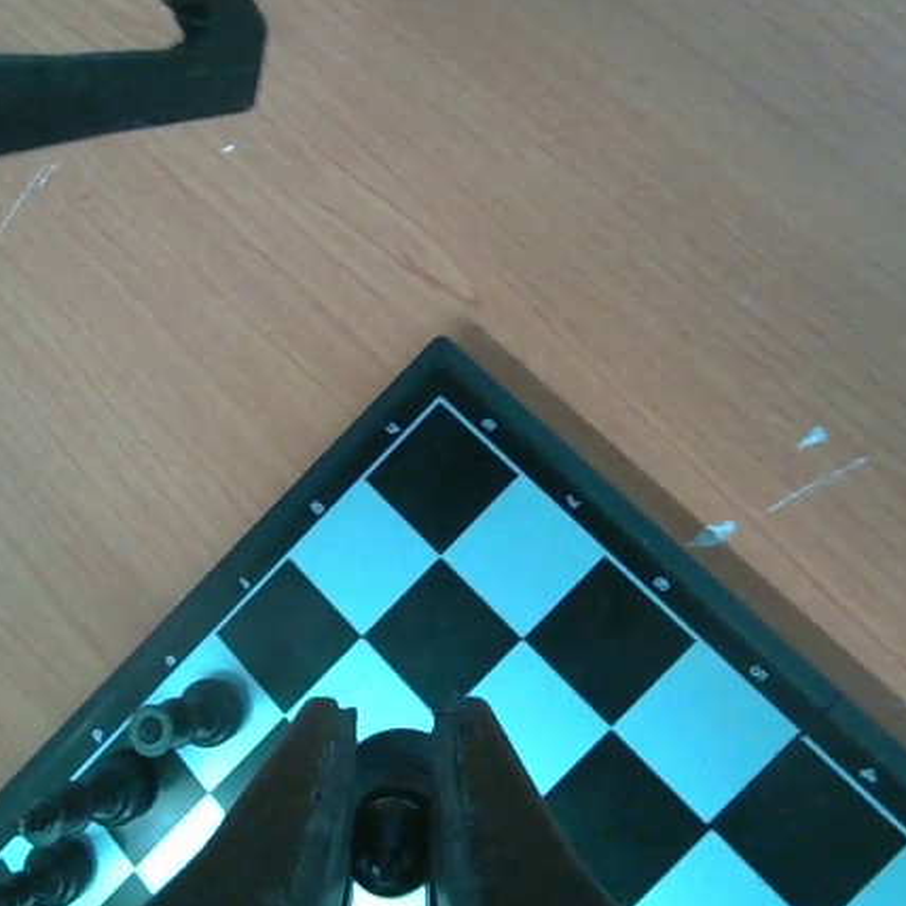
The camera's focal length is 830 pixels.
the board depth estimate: 23.1 cm
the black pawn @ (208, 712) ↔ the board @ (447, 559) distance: 7.9 cm
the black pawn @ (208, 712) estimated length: 3.3 cm
